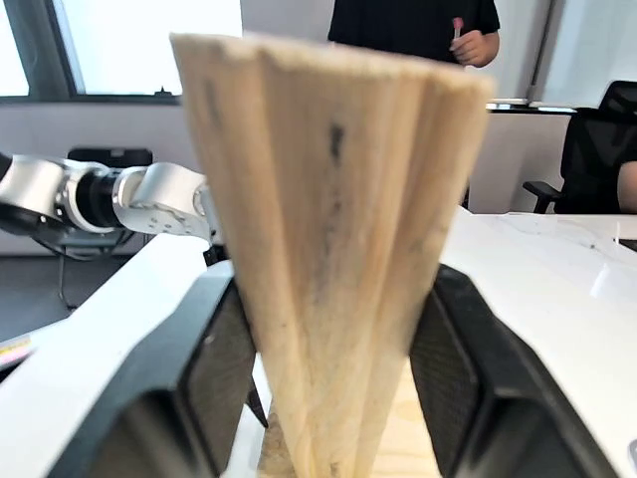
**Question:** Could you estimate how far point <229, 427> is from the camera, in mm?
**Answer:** I'd estimate 66 millimetres.

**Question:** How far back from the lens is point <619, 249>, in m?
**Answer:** 0.581 metres or so.

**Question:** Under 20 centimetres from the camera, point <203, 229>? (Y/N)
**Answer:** N.

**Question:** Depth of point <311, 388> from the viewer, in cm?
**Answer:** About 8.5 centimetres.

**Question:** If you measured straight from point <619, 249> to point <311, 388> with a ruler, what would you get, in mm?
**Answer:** Around 764 millimetres.

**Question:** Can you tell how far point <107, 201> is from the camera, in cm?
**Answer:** Around 28.4 centimetres.

